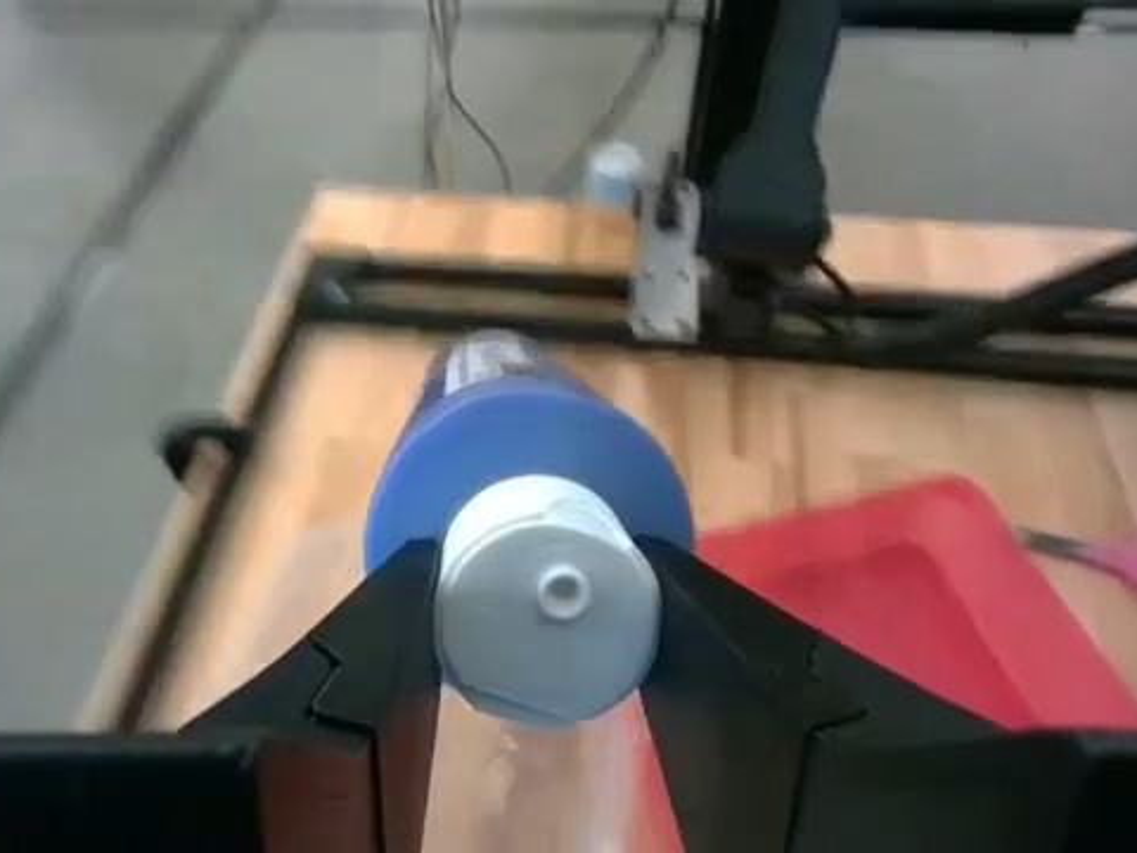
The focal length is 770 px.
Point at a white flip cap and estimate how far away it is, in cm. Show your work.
Location: (548, 603)
Edge pixels: (547, 477), (547, 723)
Apparent size = 723 - 477 = 246 px
Real size ≈ 3.1 cm
Depth = focal length * real size / apparent size = 770 * 3.1 / 246 = 9.7 cm
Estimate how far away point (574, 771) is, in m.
0.454
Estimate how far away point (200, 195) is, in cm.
223.4
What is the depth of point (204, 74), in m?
2.641
